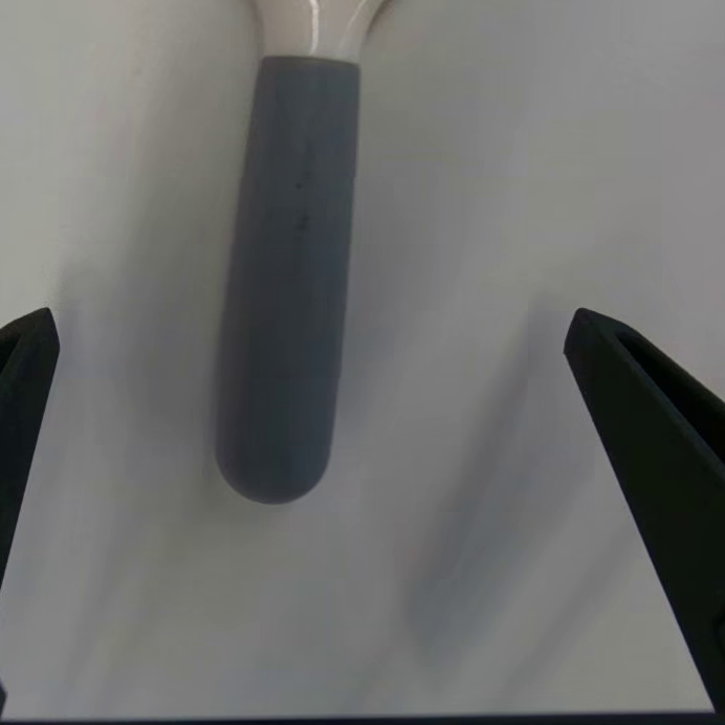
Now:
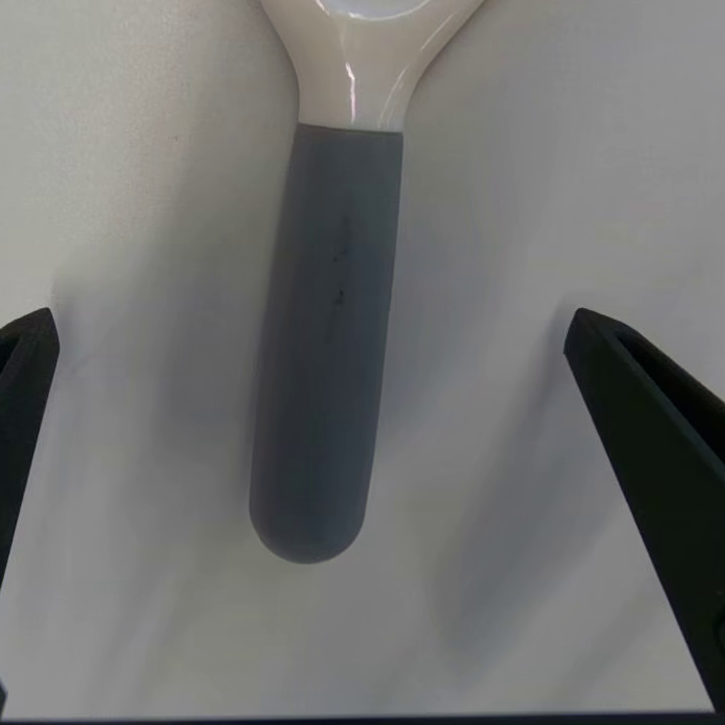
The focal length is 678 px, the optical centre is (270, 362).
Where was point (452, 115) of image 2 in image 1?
[404, 59]
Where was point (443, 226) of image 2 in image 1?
[399, 168]
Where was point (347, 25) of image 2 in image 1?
out of view
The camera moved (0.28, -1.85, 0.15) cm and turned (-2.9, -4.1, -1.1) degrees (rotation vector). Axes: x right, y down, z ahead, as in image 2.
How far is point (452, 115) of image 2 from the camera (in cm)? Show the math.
In image 1: (404, 59)
Lens distortion: small
With the camera's turn undone = (404, 59) rotated by (2.9, 4.1, 1.1) degrees = (466, 14)
Disparity in y = 14 - 115 = -101 px
Pixels from centre = 14 - 362 = -348 px
Depth = (focal length * move down - pixels from centre * move ahead) / disparity = (678 * (-1.85) - (-348) * 0.15) / (-101) = (-1254.3 - (-52.2)) / (-101) = -1202.1 / (-101) = 11.9 cm
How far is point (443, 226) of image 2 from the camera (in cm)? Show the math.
In image 1: (399, 168)
Lens distortion: small
With the camera's turn undone = (399, 168) rotated by (2.9, 4.1, 1.1) degrees = (457, 130)
Disparity in y = 130 - 226 = -96 px
Pixels from centre = 130 - 362 = -232 px
Depth = (focal length * move down - pixels from centre * move ahead) / disparity = (678 * (-1.85) - (-232) * 0.15) / (-96) = (-1254.3 - (-34.8)) / (-96) = -1219.5 / (-96) = 12.7 cm
